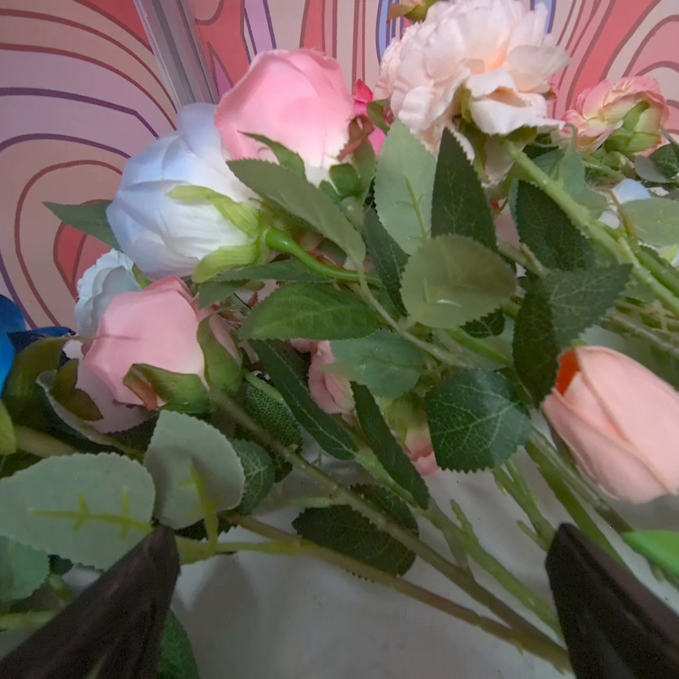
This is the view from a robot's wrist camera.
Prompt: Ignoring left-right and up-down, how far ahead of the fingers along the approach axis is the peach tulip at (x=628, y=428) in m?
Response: Estimated 0.018m.

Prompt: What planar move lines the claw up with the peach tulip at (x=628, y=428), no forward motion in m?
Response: 0.072m right and 0.021m up, then it's aligned.

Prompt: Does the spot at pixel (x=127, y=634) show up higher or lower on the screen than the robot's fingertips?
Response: In the shot, the spot at pixel (x=127, y=634) appears lower than the robot's fingertips.

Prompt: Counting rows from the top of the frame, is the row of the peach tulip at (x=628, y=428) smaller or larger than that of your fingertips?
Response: The row number is smaller for the peach tulip at (x=628, y=428).

